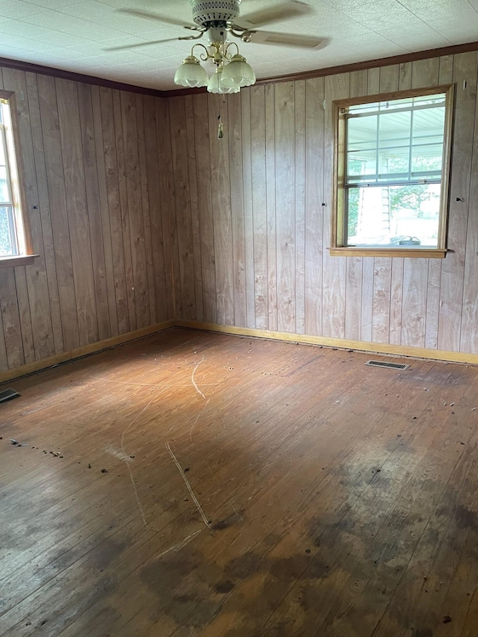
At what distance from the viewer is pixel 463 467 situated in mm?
2866

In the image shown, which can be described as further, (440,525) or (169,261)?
(169,261)

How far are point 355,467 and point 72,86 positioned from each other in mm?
4043

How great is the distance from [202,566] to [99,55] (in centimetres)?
379

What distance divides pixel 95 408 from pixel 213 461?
1.23 meters

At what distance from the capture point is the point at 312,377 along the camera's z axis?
436 cm

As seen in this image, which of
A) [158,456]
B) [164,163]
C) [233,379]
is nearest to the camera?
[158,456]

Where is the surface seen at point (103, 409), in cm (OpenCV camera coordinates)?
(-97, 65, 381)

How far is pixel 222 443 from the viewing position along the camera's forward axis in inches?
127

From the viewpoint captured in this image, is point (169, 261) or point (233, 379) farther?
point (169, 261)

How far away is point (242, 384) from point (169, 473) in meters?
1.47

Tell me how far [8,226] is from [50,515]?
2.78 metres

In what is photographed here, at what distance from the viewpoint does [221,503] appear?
2.57m

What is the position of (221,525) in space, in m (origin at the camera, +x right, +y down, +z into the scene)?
(-0.08, 0.93, 2.39)

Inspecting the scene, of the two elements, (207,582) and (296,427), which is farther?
(296,427)

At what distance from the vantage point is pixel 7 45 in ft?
12.6

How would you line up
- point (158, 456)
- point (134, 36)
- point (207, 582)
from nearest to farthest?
point (207, 582), point (158, 456), point (134, 36)

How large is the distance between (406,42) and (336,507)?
3411 millimetres

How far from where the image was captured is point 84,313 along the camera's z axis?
515cm

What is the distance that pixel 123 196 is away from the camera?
5466 mm

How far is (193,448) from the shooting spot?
3.17 meters

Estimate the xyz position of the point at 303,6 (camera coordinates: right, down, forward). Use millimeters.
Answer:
(384, -1852, 3172)

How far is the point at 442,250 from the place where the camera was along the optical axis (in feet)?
14.9
